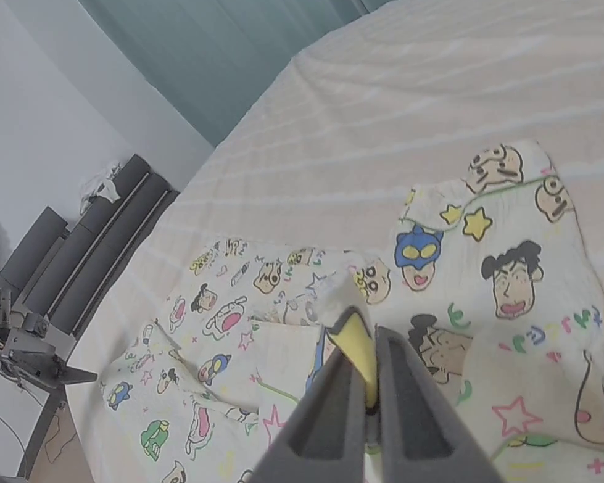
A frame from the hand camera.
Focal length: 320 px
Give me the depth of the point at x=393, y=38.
It's 62.1 centimeters away.
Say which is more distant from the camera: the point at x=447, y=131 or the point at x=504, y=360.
Looks like the point at x=447, y=131.
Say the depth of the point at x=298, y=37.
139.4 centimeters, roughly.
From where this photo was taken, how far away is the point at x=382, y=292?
Approximately 25.5 centimeters.
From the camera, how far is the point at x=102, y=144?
About 197.1 centimeters from the camera.
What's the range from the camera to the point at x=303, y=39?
Roughly 139.4 centimeters from the viewpoint.
